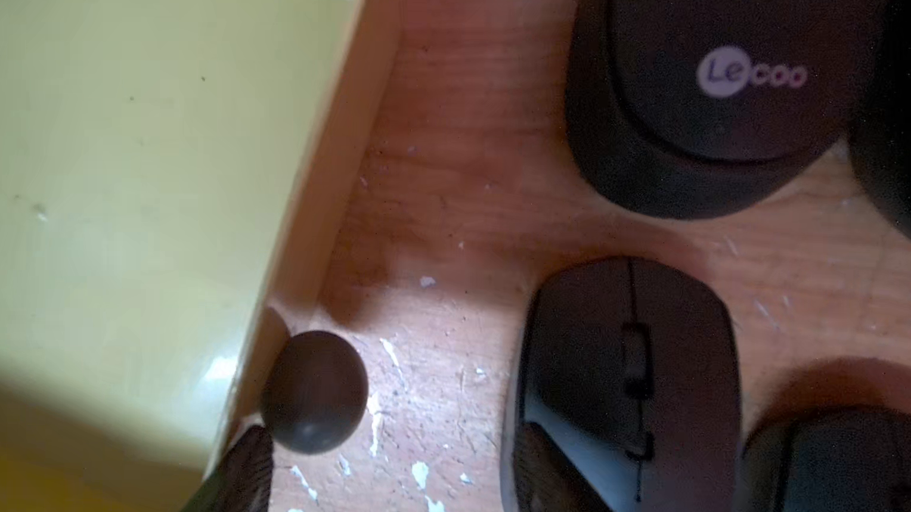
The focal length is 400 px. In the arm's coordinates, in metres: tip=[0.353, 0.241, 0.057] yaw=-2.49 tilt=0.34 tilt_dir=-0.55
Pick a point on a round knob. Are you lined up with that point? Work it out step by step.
Round knob: pixel (315, 394)
Going straight down, the gripper lands at: (415, 366)
Gap right in the image ≈ -0.019 m
Gap up in the image ≈ 0.013 m, ignoring height (the point only appears below the landing spot because of the viewpoint)
Image right, in the arm's axes = (cos(yaw), sin(yaw)) = (cos(-2.49), sin(-2.49)) = (-0.795, -0.606)
Image up, in the arm's axes = (-sin(yaw), cos(yaw)) = (0.606, -0.795)
Move = gap right · image right + gap up · image up = -0.019 · (-0.795, -0.606) + 0.013 · (0.606, -0.795) = (0.023, 0.001) m
Target = tip + move = (0.353, 0.241) + (0.023, 0.001) = (0.376, 0.242) m
Distance to move = √(0.023² + 0.001²) = 0.023 m
Lined up (within 0.02 m)? 0.023 ≥ 0.02, so no
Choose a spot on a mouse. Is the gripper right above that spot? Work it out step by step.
Mouse: pixel (634, 365)
Going straight down, the gripper lands at: (415, 366)
Gap right in the image ≈ 0.059 m
Gap up in the image ≈ 0.014 m
Image right, in the arm's axes = (cos(yaw), sin(yaw)) = (cos(-2.49), sin(-2.49)) = (-0.795, -0.606)
Image up, in the arm's axes = (-sin(yaw), cos(yaw)) = (0.606, -0.795)
Move = gap right · image right + gap up · image up = 0.059 · (-0.795, -0.606) + 0.014 · (0.606, -0.795) = (-0.038, -0.047) m
Target = tip + move = (0.353, 0.241) + (-0.038, -0.047) = (0.315, 0.194) m
Distance to move = √((-0.038)² + (-0.047)²) = 0.060 m
Lined up (within 0.02 m)? 0.060 ≥ 0.02, so no
